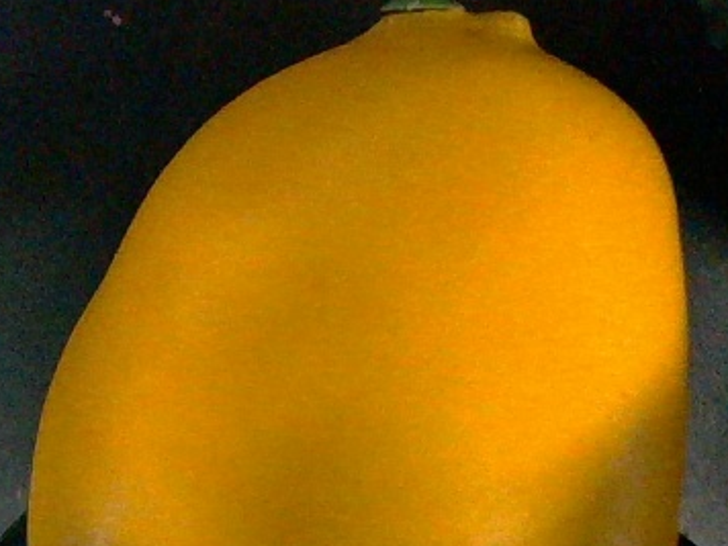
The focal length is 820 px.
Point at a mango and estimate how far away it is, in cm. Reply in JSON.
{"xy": [371, 389], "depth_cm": 6.3}
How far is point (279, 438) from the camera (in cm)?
6.4
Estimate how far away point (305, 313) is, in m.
0.065
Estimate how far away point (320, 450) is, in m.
0.063
